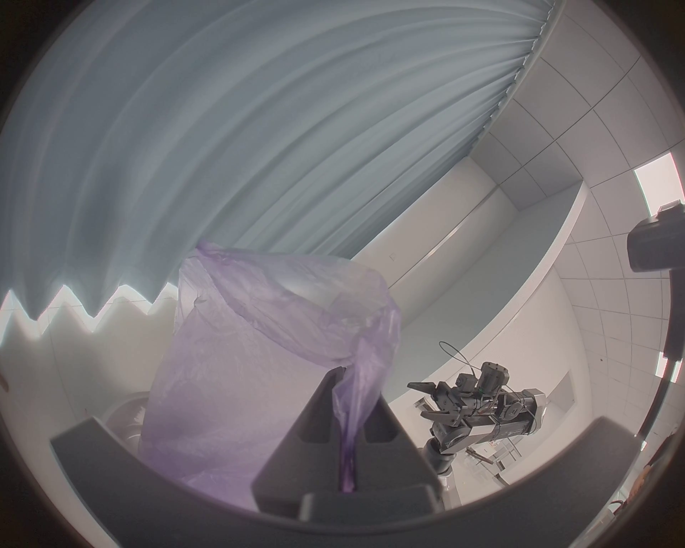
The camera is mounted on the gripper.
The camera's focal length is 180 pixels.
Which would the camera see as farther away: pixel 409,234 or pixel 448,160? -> I think pixel 409,234.
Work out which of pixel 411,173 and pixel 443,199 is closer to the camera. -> It looks like pixel 411,173 is nearer.
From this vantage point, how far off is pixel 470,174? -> Looks like 2.00m.
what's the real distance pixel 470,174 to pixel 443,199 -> Looks like 0.59m.
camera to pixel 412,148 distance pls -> Approximately 0.95m.
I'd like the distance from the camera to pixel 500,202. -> The camera is 1.96m from pixel 500,202.
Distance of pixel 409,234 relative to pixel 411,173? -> Estimated: 0.98m.
